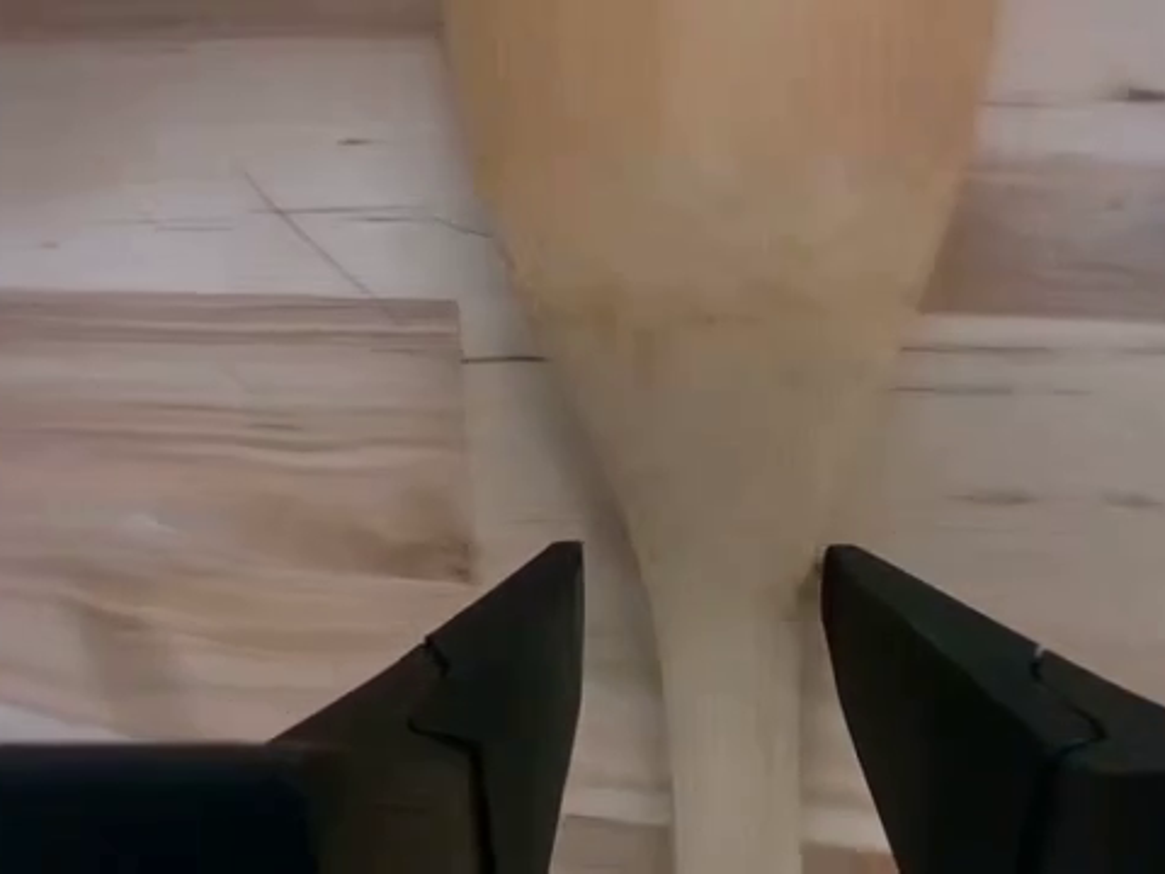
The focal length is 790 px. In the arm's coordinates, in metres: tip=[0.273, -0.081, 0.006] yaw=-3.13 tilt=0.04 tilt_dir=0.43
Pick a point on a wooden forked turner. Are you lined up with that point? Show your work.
Wooden forked turner: at (724, 137)
Spot straight below the gripper: (701, 579)
Gap right in the picture ≈ 0.001 m
Gap up in the picture ≈ 0.058 m
Picture right, in the arm's axes = (cos(yaw), sin(yaw)) = (cos(-3.13), sin(-3.13)) = (-1.000, -0.012)
Picture up, in the arm's axes = (-sin(yaw), cos(yaw)) = (0.012, -1.000)
Move = gap right × picture right + gap up × picture up = 0.001 × (-1.000, -0.012) + 0.058 × (0.012, -1.000) = (0.000, -0.058) m
Target = tip + move = (0.273, -0.081) + (0.000, -0.058) = (0.273, -0.139) m
Length of the move = √(0.000² + (-0.058)²) = 0.058 m
Lined up (within 0.02 m)? 0.058 ≥ 0.02, so no
